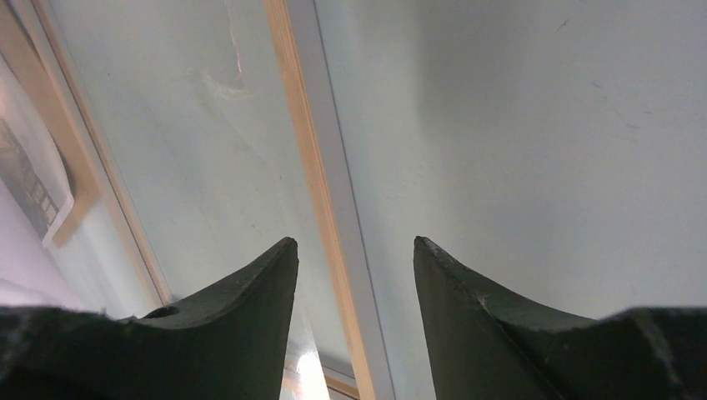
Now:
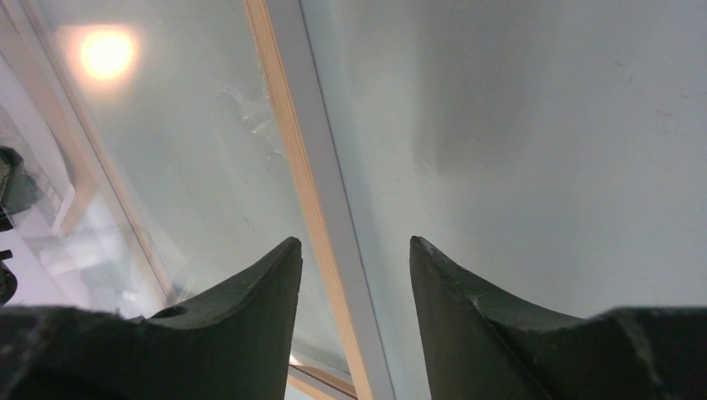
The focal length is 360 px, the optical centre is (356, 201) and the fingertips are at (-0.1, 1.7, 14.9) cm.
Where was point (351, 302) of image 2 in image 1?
[357, 302]
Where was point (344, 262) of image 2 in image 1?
[351, 265]
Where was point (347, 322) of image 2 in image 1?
[352, 321]
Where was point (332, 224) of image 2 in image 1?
[341, 228]
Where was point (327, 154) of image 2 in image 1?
[338, 162]
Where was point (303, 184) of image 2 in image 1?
[316, 189]
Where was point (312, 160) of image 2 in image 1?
[325, 167]
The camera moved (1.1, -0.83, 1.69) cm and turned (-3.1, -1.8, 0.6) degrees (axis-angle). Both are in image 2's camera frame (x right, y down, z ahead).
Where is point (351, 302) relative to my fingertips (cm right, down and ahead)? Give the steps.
Match in image 1: (357, 302)
Lens distortion: small
Corrected for the turn = (357, 302) rotated by (3.1, 1.8, -0.6) degrees = (369, 281)
Shift in y = 281 - 302 = -21 px
Pixels from centre = 281 - 201 = 80 px
Depth = (focal length · move down - pixels from centre · move ahead) / shift = (360 · (-0.83) - 80 · 1.69) / (-21) = (-298.8 - 135.2) / (-21) = -434 / (-21) = 20.7 cm
Right of the camera = (x - centre x) · depth / focal length = (351 - 356) · 20.7 / 360 = -0.3 cm
Down from the camera = (y - centre y) · depth / focal length = (302 - 201) · 20.7 / 360 = 5.8 cm
From the fingertips = (right, down, depth) - fingertips = (-0.3, 5.8, 20.7) - (-0.1, 1.7, 14.9) = (-0.2, 4.1, 5.8) cm
If I closed now, would that point be between the fingertips? no
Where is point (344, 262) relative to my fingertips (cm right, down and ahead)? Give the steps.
Match in image 1: (351, 265)
Lens distortion: small
Corrected for the turn = (351, 265) rotated by (3.1, 1.8, -0.6) degrees = (363, 245)
Shift in x = 363 - 344 = 19 px
Pixels from centre = 363 - 356 = 7 px
Depth = (focal length · move right - pixels from centre · move ahead) / shift = (360 · 1.1 - 7 · 1.69) / 19 = (396 - 11.83) / 19 = 384.17 / 19 = 20.2 cm
Right of the camera = (x - centre x) · depth / focal length = (344 - 356) · 20.2 / 360 = -0.7 cm
Down from the camera = (y - centre y) · depth / focal length = (262 - 201) · 20.2 / 360 = 3.4 cm
From the fingertips = (right, down, depth) - fingertips = (-0.7, 3.4, 20.2) - (-0.1, 1.7, 14.9) = (-0.6, 1.7, 5.3) cm
If I closed now, would that point be between the fingertips? no
